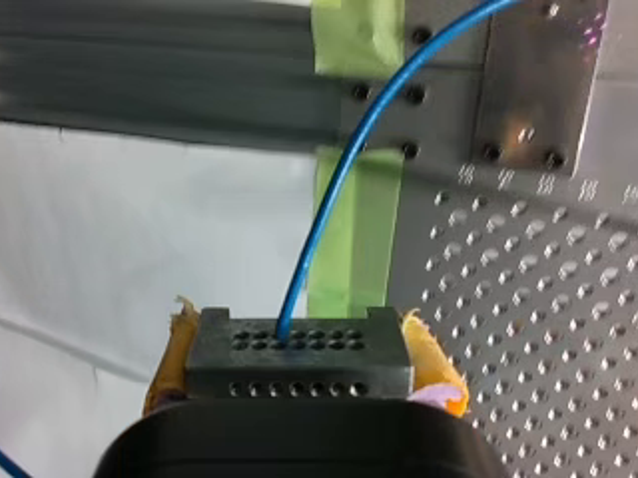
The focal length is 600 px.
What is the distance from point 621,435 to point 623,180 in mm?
147

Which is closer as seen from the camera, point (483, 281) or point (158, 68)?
point (483, 281)

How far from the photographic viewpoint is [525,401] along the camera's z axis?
0.36 meters

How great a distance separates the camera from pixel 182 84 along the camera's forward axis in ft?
1.21

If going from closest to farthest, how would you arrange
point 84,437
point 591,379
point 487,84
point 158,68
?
point 487,84 → point 591,379 → point 158,68 → point 84,437

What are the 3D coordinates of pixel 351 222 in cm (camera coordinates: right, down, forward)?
(1.9, -1.0, 35.8)

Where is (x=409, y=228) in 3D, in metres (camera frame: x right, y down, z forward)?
(0.052, -0.006, 0.348)

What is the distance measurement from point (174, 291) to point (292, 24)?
19.7 cm

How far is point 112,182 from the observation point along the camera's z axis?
1.342 ft

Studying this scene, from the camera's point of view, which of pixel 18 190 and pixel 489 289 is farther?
pixel 18 190

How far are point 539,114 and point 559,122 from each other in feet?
0.03

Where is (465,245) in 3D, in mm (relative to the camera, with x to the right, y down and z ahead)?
(82, 4, 341)

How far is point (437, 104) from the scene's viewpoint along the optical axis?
0.32 metres

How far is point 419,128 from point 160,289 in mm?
216

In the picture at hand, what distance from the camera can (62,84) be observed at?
399 mm

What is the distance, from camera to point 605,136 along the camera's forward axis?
11.91 inches

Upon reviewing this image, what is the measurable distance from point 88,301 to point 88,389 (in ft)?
0.28

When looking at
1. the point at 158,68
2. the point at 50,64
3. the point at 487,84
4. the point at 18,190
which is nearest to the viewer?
the point at 487,84

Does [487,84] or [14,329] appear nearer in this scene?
[487,84]

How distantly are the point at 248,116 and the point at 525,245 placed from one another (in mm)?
175

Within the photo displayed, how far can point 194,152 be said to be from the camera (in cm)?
38.0

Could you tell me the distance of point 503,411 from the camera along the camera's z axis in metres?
0.36

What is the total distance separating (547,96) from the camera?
0.30 m
